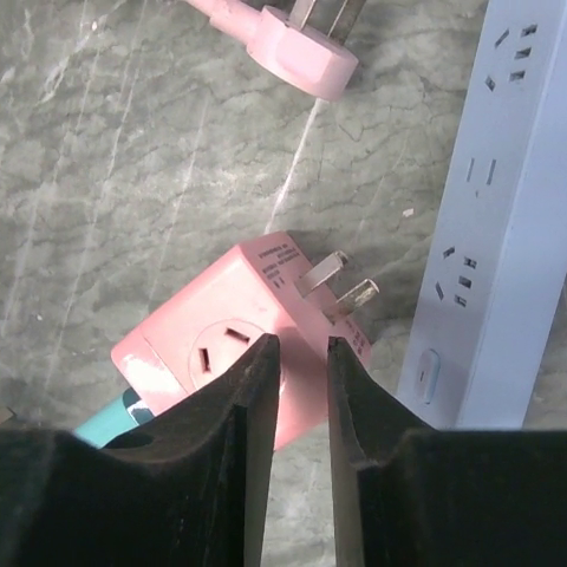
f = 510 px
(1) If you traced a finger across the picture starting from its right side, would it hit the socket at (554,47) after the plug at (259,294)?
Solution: No
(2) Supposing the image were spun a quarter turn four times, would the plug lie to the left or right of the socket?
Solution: Left
